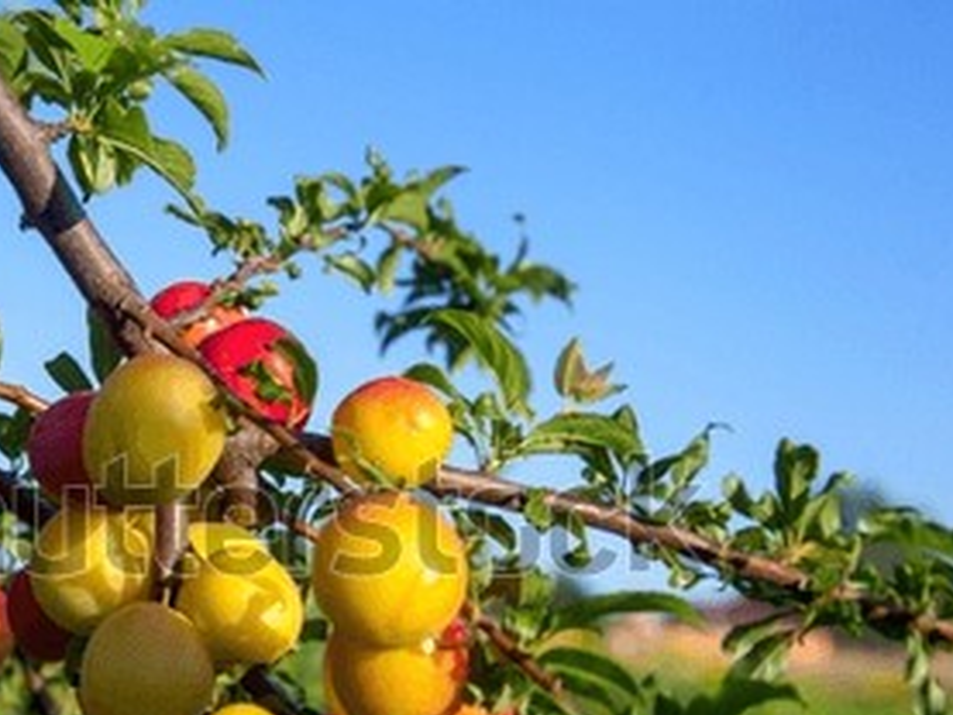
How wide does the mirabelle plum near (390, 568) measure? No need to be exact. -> 30 millimetres
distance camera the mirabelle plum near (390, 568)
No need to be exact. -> 539 millimetres
